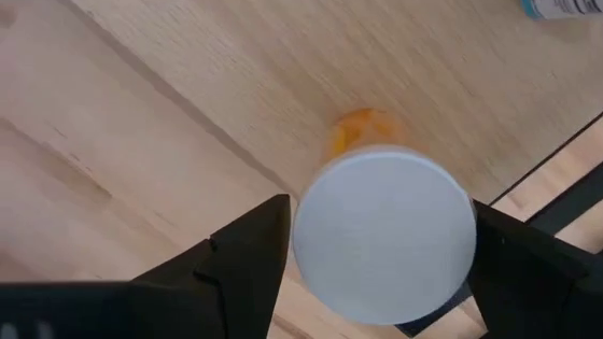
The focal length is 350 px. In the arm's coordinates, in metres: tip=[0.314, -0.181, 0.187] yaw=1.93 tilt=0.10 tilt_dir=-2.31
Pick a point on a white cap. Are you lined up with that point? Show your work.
White cap: pixel (386, 232)
Where the gripper would land: (373, 206)
Gap right in the image: about 0.002 m
Gap up in the image: about 0.007 m (measured in the arm's xy plane; from this camera angle, the point appears below the landing spot)
Image right, in the arm's axes = (cos(yaw), sin(yaw)) = (cos(1.93), sin(1.93)) = (-0.352, 0.936)
Image up, in the arm's axes = (-sin(yaw), cos(yaw)) = (-0.936, -0.352)
Move = gap right * image right + gap up * image up = 0.002 * (-0.352, 0.936) + 0.007 * (-0.936, -0.352) = (-0.007, -0.001) m
Target = tip + move = (0.314, -0.181) + (-0.007, -0.001) = (0.307, -0.182) m
Length of the move = sqrt((-0.007)^2 + (-0.001)^2) = 0.007 m
Lined up (within 0.02 m)? 0.007 < 0.02, so yes
